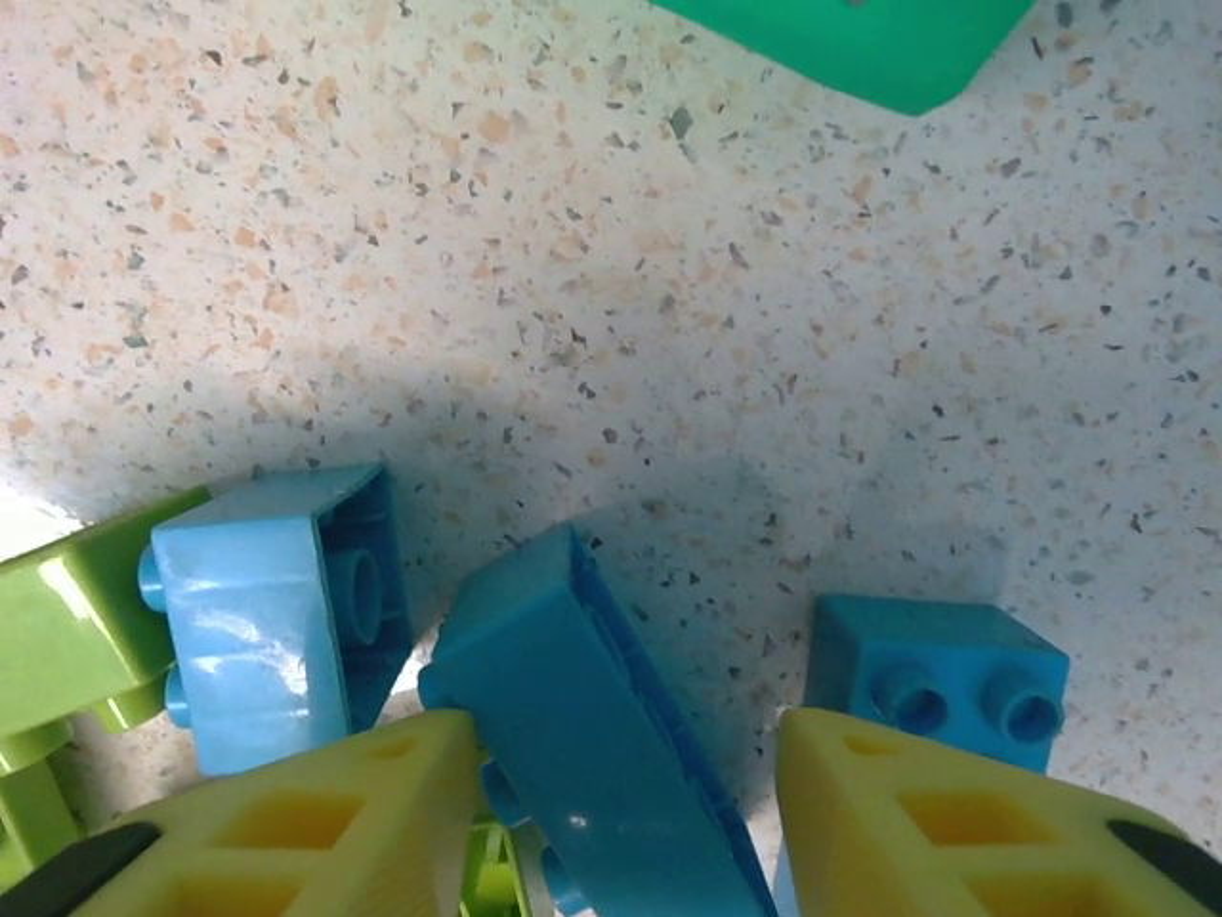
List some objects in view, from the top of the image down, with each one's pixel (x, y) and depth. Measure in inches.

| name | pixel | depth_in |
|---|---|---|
| blue toy block | [283, 598] | 3.4 |
| green toy block | [79, 635] | 3.4 |
| blue toy block | [970, 677] | 4.2 |
| blue toy block | [585, 740] | 3.6 |

